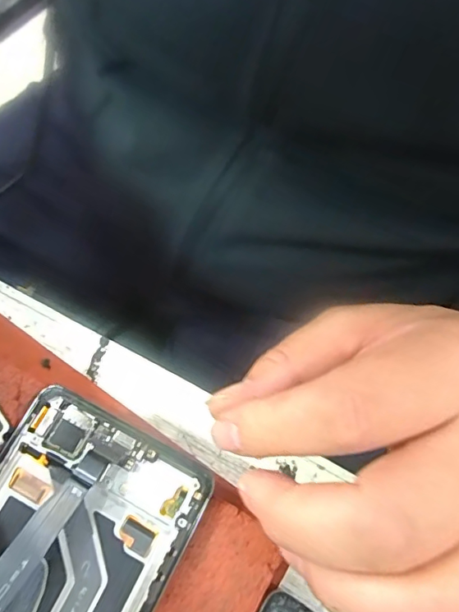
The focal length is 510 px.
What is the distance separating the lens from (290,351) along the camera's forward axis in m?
0.189

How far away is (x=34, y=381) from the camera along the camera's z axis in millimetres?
198

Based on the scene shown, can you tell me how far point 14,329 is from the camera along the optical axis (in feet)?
0.762

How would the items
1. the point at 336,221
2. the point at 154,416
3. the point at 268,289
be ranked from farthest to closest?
the point at 268,289
the point at 336,221
the point at 154,416

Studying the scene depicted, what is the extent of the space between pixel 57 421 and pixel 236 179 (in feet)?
0.534

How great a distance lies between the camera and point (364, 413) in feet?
0.464

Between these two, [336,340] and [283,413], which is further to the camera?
[336,340]

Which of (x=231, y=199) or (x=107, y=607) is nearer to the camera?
(x=107, y=607)

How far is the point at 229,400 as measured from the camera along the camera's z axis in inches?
6.91

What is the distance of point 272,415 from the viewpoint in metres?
0.154

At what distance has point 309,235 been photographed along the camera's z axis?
303 millimetres

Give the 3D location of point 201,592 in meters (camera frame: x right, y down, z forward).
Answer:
(-0.010, 0.102, 0.177)

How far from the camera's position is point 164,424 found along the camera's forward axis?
0.231 metres

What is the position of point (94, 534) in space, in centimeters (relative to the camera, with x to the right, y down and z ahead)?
(-4.9, 8.3, 17.6)

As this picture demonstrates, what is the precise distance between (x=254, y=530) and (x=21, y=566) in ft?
0.270

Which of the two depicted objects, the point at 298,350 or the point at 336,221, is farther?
the point at 336,221

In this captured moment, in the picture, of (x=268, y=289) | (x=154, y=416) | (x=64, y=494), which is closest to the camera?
(x=64, y=494)

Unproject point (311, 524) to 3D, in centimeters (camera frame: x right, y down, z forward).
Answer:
(2.1, 5.8, 13.6)

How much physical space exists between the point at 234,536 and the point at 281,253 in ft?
0.586

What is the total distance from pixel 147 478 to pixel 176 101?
0.178 m

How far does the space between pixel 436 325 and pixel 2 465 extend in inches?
6.10

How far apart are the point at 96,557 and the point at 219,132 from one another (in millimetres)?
192

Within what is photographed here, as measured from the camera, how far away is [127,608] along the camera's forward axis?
168mm
